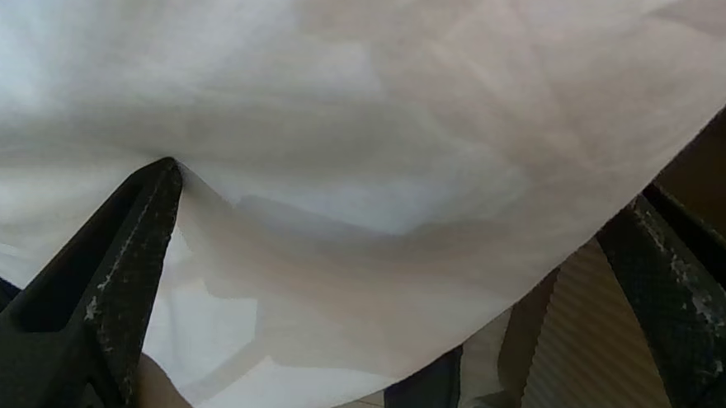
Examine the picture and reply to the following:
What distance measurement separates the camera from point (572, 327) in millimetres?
476

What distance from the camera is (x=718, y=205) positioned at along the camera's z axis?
61.4cm

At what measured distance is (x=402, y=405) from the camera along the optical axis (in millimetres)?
604

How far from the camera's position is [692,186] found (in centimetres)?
60.8

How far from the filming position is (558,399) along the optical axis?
1.570ft

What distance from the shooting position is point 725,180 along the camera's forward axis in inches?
23.90
